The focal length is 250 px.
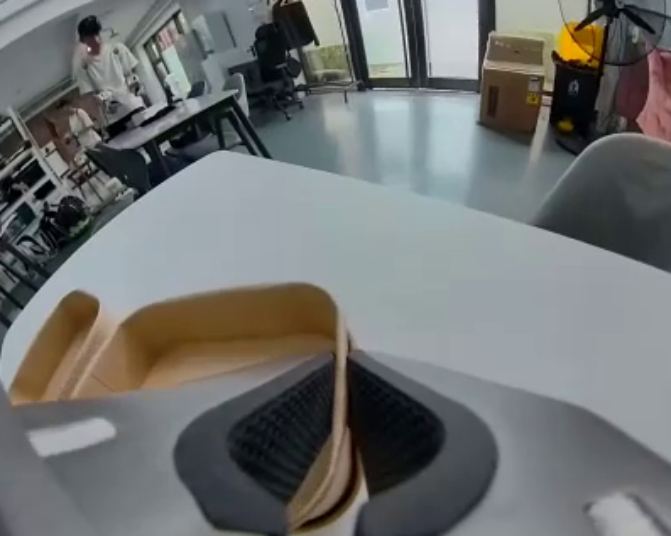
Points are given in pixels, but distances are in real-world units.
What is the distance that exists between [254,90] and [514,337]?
3.624m

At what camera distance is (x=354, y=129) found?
2212 mm

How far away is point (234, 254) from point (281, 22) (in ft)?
11.563

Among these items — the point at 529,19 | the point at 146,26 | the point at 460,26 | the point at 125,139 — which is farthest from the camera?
the point at 146,26

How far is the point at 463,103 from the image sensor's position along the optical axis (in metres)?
2.098

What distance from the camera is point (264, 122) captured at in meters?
2.926

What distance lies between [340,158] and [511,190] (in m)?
1.291

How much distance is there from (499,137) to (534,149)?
300mm

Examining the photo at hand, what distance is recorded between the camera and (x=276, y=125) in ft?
8.982

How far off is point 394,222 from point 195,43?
4950 mm

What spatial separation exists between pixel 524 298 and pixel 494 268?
3.5cm

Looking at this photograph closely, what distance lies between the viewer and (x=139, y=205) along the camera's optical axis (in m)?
0.422

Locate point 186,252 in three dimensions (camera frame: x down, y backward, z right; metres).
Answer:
(-0.015, -0.301, -0.190)

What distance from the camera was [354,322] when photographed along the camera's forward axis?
0.200 meters

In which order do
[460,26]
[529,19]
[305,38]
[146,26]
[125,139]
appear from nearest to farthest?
[125,139]
[529,19]
[460,26]
[305,38]
[146,26]

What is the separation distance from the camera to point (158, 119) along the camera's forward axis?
126.7 centimetres

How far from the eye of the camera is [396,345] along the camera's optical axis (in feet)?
0.589

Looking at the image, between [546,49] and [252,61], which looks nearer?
[546,49]

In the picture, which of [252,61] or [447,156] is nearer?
[447,156]

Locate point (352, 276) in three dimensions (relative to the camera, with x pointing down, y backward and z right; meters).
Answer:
(0.008, -0.225, 0.015)

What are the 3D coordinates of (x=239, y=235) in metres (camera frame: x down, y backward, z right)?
(-0.037, -0.297, -0.117)

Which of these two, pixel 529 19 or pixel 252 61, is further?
pixel 252 61

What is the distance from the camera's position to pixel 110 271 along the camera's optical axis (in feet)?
1.045
